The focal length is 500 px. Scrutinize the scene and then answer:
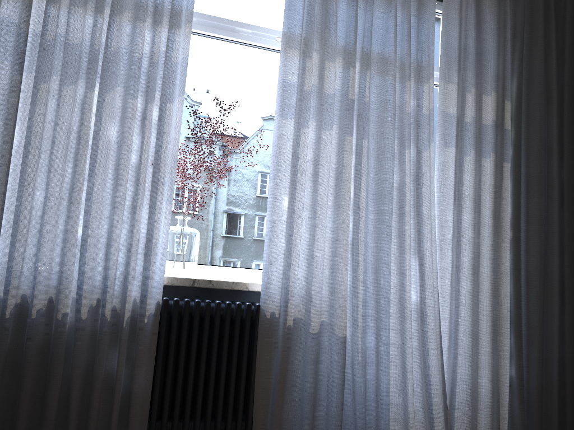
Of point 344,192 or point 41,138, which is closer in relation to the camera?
point 41,138

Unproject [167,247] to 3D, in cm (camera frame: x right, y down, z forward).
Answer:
(-52, 11, 217)

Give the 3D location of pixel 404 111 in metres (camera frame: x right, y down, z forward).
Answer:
(0.59, -0.56, 2.50)

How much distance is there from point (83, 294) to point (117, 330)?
0.20 meters

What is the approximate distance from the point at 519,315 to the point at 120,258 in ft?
6.59

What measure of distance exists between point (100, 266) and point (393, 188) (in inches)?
55.9

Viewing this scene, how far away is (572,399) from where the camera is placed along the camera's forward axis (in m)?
2.65

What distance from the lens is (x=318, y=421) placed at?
2.26m

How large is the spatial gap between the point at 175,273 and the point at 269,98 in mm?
1126

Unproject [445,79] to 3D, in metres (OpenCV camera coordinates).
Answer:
(0.85, -0.77, 2.67)

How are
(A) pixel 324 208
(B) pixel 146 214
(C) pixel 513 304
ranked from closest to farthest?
(B) pixel 146 214, (A) pixel 324 208, (C) pixel 513 304

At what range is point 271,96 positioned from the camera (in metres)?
2.78

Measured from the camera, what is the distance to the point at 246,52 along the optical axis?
2.76m

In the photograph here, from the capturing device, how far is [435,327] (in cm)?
242

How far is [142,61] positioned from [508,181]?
1947mm

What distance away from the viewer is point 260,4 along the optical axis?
111 inches

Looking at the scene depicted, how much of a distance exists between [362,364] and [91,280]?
1.25m

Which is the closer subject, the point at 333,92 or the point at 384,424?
the point at 384,424

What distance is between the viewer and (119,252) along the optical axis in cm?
207

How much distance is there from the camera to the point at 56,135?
202cm

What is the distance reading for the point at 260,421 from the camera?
2.19 meters

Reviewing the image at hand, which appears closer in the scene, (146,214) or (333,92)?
(146,214)

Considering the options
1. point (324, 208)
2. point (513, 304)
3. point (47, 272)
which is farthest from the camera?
point (513, 304)
